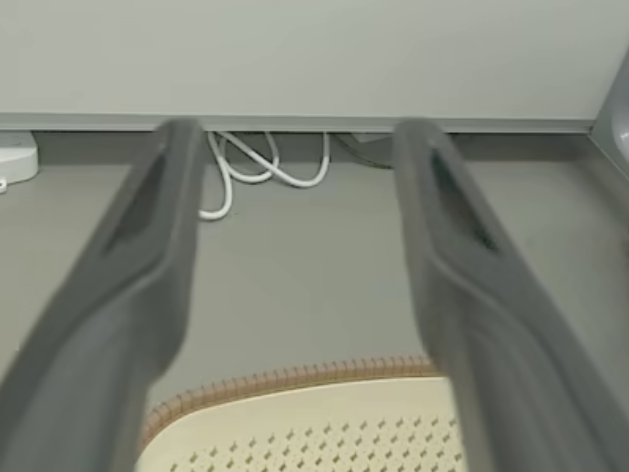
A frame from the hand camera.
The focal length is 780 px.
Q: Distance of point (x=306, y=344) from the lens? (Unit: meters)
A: 0.713 m from the camera.
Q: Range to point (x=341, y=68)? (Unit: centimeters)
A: Maybe 78.5 cm.
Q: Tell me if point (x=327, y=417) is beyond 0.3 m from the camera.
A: Yes
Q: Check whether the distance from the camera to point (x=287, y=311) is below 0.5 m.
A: No
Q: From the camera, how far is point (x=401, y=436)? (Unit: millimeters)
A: Looks like 549 mm.
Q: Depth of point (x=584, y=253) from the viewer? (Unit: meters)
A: The depth is 0.866 m.
